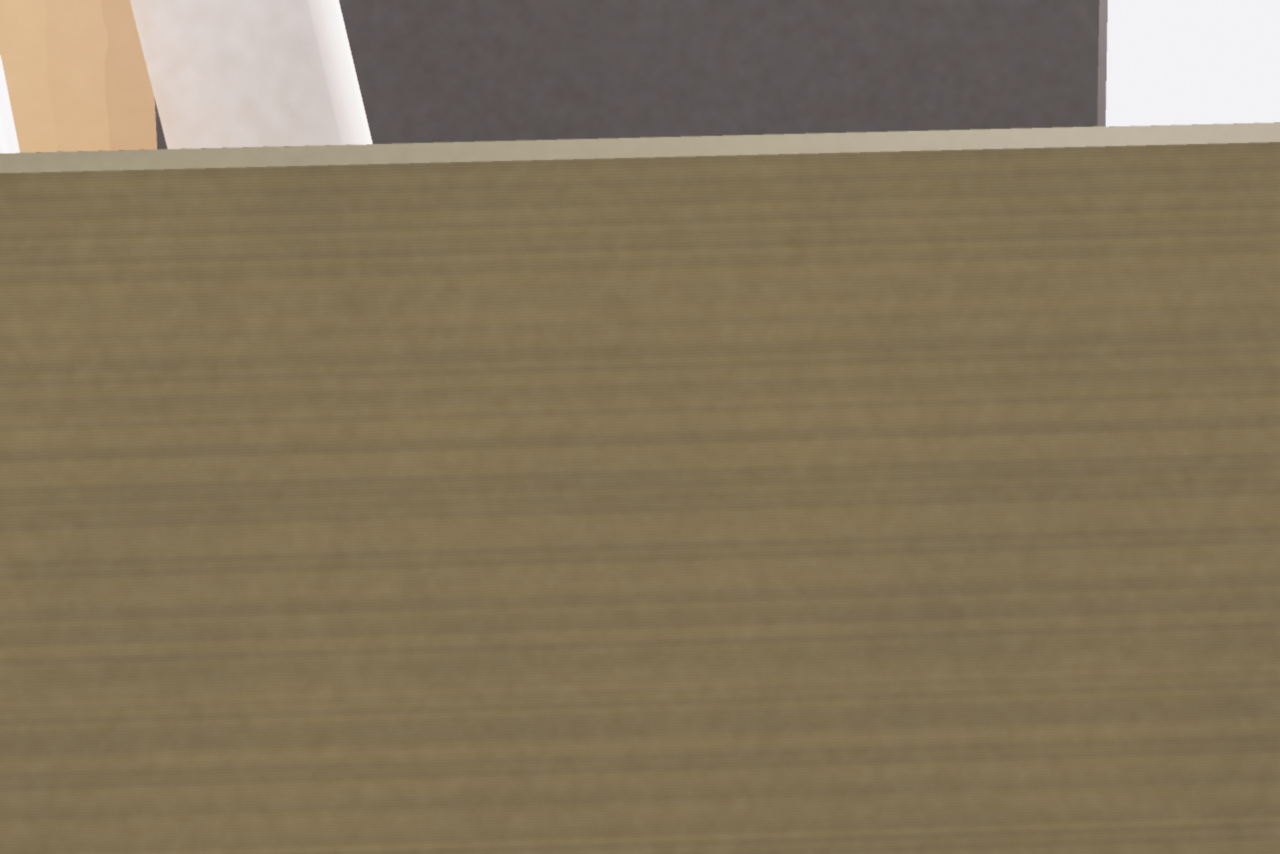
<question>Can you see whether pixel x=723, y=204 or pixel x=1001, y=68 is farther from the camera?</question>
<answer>Pixel x=1001, y=68</answer>
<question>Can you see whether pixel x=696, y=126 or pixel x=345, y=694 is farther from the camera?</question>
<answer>Pixel x=696, y=126</answer>
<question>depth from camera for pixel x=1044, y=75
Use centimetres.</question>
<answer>161 centimetres</answer>
